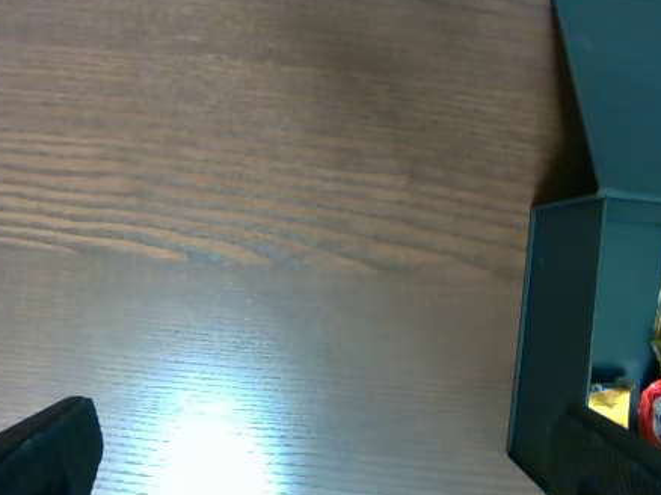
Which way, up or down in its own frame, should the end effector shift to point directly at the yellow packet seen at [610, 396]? Down.
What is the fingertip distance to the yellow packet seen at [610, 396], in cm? 30.7cm.
